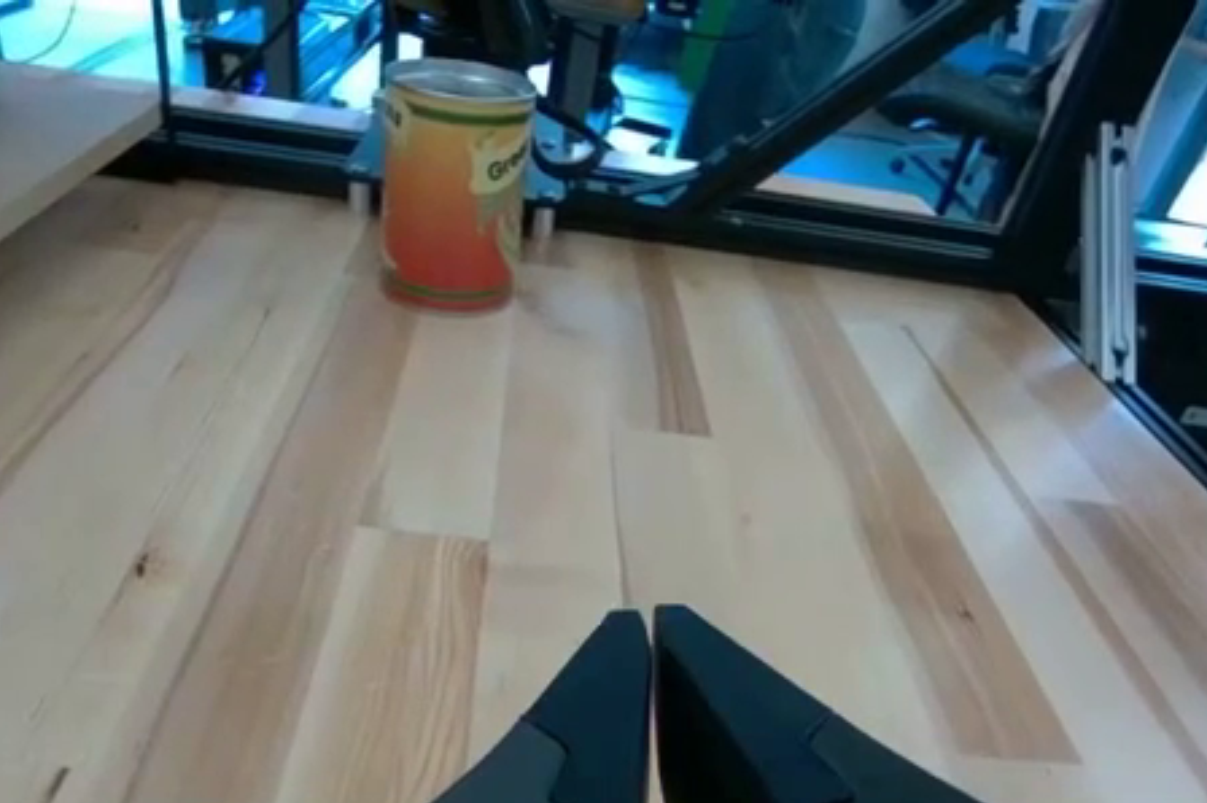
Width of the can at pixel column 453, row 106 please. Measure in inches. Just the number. 2.4
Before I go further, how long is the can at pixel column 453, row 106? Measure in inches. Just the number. 4.2
